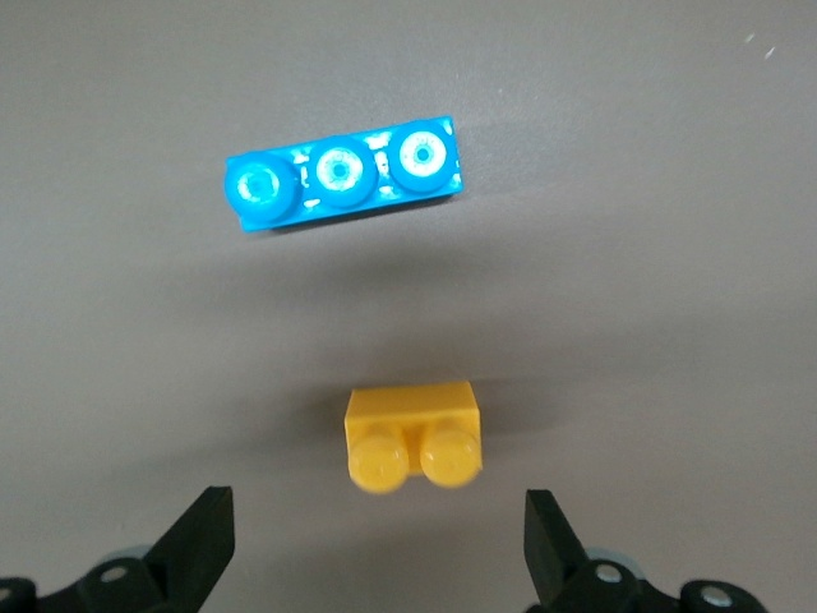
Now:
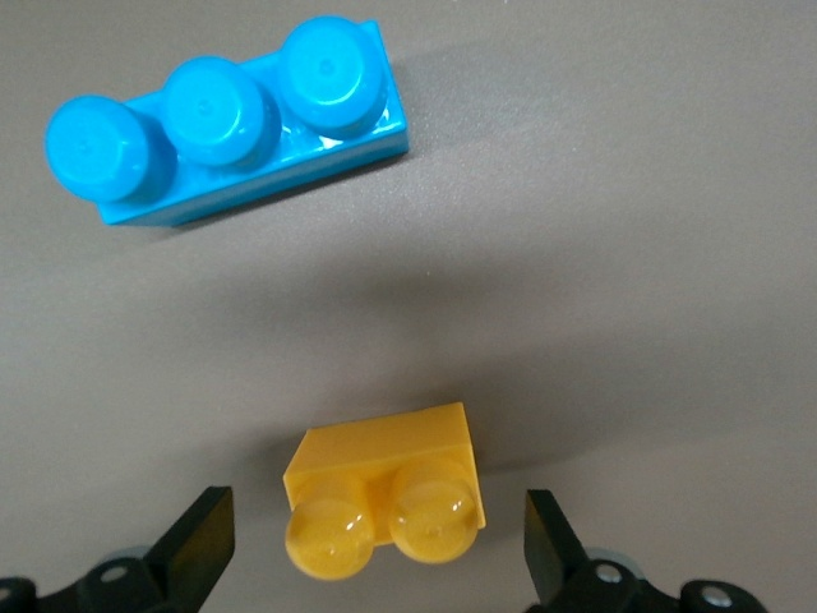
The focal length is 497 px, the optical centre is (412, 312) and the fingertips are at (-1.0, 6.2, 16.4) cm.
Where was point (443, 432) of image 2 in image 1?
[457, 400]
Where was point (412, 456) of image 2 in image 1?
[436, 414]
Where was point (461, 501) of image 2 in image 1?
[471, 447]
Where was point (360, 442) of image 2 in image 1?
[396, 402]
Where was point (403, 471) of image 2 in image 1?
[430, 424]
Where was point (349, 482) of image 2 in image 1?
[391, 427]
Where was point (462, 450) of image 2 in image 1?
[472, 414]
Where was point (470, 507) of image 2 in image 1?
[477, 453]
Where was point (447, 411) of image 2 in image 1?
[459, 387]
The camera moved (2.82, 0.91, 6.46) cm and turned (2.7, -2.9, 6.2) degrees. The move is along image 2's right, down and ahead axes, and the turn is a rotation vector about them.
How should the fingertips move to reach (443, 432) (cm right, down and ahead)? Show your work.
Match in image 1: (457, 400)
Lens distortion: small
Without the rotation = (457, 400) rotated by (-2.7, 2.9, -6.2) degrees = (494, 418)
Shift in x = 494 - 443 = 51 px
Pixels from centre = 494 - 412 = 82 px
Depth = (focal length * move right - pixels from centre * move ahead) / shift = (497 * 2.82 - 82 * 6.46) / 51 = (1401.54 - 529.72) / 51 = 871.82 / 51 = 17.1 cm
Right of the camera = (x - centre x) * depth / focal length = (443 - 412) * 17.1 / 497 = 1.1 cm
Down from the camera = (y - centre y) * depth / focal length = (432 - 312) * 17.1 / 497 = 4.1 cm
Offset = (right, down, depth) - fingertips = (1.1, 4.1, 17.1) - (-1.0, 6.2, 16.4) = (2.1, -2.1, 0.7) cm
Would closing now pinch that exact spot? no
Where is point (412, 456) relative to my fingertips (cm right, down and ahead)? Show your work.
Match in image 1: (436, 414)
Lens distortion: small
Without the rotation = (436, 414) rotated by (-2.7, 2.9, -6.2) degrees = (474, 434)
Shift in x = 474 - 412 = 62 px
Pixels from centre = 474 - 412 = 62 px
Depth = (focal length * move right - pixels from centre * move ahead) / shift = (497 * 2.82 - 62 * 6.46) / 62 = (1401.54 - 400.52) / 62 = 1001.02 / 62 = 16.1 cm
Right of the camera = (x - centre x) * depth / focal length = (412 - 412) * 16.1 / 497 = 0.0 cm
Down from the camera = (y - centre y) * depth / focal length = (456 - 312) * 16.1 / 497 = 4.7 cm
Offset = (right, down, depth) - fingertips = (0.0, 4.7, 16.1) - (-1.0, 6.2, 16.4) = (1.0, -1.5, -0.3) cm
Would closing now pinch that exact spot? maybe
